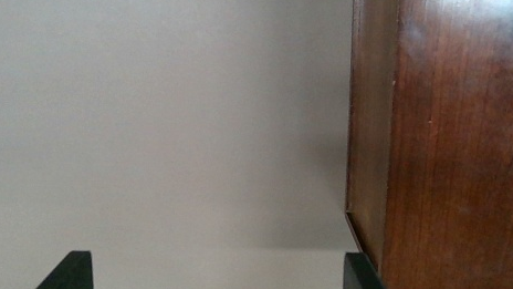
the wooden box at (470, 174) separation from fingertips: 0.34 metres
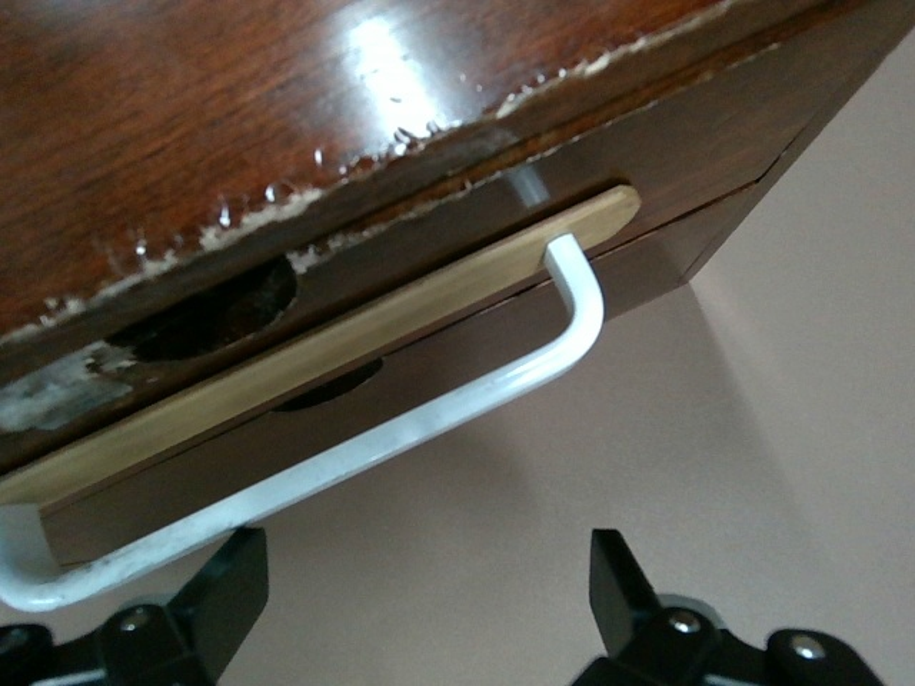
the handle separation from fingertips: 0.10 metres
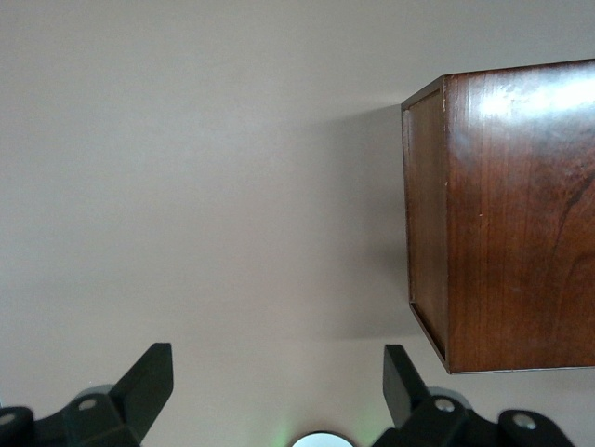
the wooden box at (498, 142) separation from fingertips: 0.34 metres
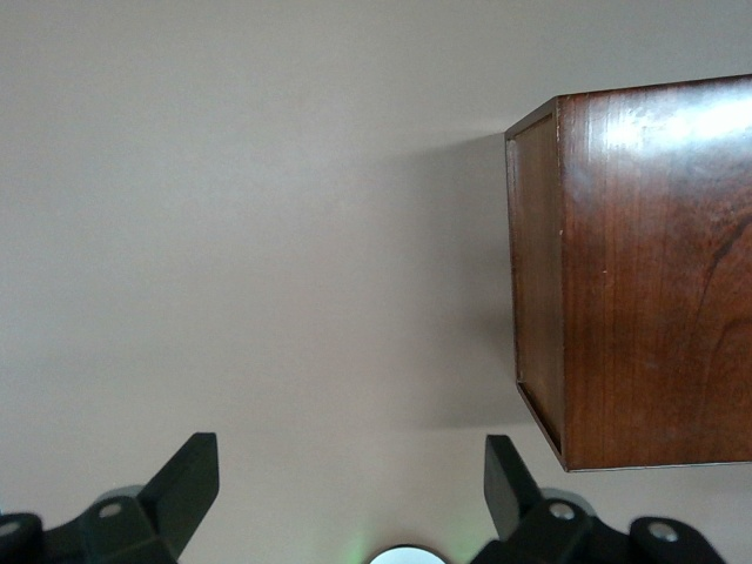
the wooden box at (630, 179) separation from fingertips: 0.34 metres
